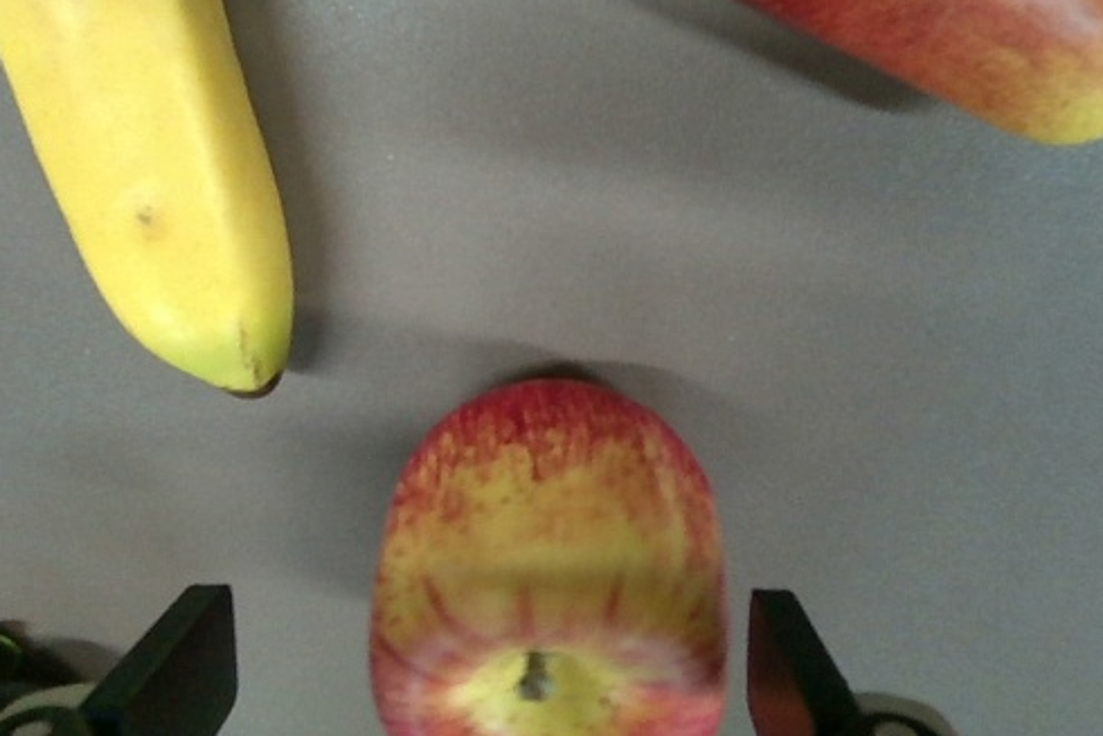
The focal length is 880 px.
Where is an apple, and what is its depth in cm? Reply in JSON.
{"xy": [550, 626], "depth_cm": 13.6}
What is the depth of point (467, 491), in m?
0.15
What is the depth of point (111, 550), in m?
0.21
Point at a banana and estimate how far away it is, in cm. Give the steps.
Position in the image: (122, 73)
Opposite edges: (11, 90), (232, 48)
Size in the image = √((232 - 11)² + (90 - 48)²) = 225 px
True size ≈ 3.6 cm
Depth = focal length · true size / size in the image = 880 · 3.6 / 225 = 14.1 cm
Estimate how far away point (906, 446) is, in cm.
19.6
